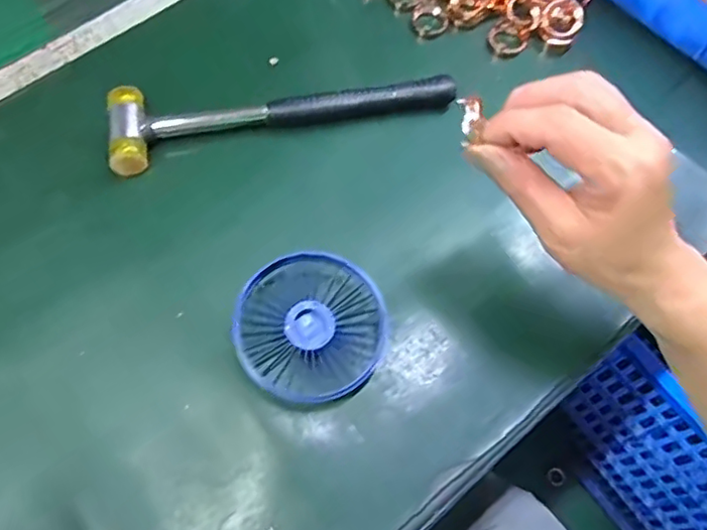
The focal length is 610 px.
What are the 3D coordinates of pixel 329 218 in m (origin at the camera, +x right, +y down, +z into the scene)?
(-0.017, -0.032, 0.419)

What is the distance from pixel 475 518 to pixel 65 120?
0.442 meters

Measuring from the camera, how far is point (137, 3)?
0.485 metres

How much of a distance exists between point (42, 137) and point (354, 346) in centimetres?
25.8

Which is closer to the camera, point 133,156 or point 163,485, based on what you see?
point 163,485

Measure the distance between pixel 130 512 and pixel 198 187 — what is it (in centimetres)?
20.9

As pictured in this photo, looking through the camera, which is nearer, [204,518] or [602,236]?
[602,236]

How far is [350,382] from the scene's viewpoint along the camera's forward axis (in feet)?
1.159

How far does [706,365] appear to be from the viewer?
335 millimetres

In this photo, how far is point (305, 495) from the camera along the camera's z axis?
32.8cm

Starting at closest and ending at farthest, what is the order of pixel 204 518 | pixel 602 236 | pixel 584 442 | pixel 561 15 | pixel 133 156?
pixel 602 236 → pixel 204 518 → pixel 133 156 → pixel 561 15 → pixel 584 442

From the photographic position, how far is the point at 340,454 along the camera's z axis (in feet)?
1.110

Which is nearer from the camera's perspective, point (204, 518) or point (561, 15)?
point (204, 518)

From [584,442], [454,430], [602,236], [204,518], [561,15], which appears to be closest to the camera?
[602,236]

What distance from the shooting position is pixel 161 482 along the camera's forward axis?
326mm

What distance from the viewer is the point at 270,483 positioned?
0.329 m

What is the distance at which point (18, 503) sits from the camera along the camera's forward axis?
12.65 inches

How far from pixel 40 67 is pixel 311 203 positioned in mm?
233

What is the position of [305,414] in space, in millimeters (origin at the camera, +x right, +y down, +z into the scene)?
(-28, 86, 347)

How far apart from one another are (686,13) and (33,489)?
0.522 meters

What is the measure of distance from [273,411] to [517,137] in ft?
0.655

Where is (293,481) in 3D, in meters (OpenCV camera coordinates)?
(-0.033, 0.118, 0.330)

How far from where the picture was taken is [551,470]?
104.1 centimetres
